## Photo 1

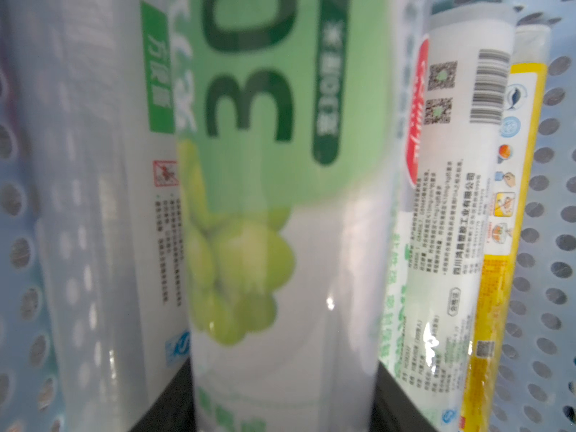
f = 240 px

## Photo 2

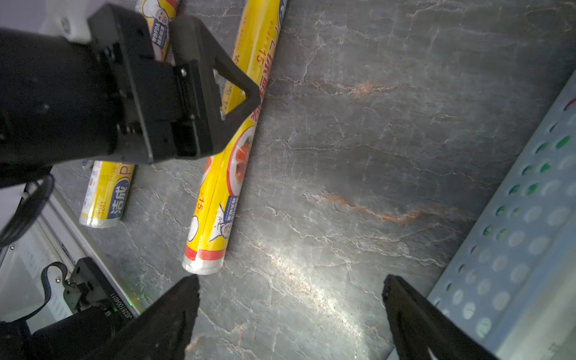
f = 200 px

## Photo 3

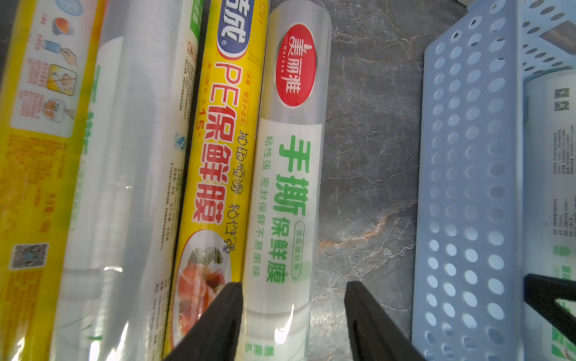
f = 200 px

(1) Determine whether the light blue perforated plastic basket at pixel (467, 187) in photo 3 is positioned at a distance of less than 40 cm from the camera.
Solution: yes
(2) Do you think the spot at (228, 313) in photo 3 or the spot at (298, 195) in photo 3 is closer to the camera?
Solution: the spot at (228, 313) in photo 3
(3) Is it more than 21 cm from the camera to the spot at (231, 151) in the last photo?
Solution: no
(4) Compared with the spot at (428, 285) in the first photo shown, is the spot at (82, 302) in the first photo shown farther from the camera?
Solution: no
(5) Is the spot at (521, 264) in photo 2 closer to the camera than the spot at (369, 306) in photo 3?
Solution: no
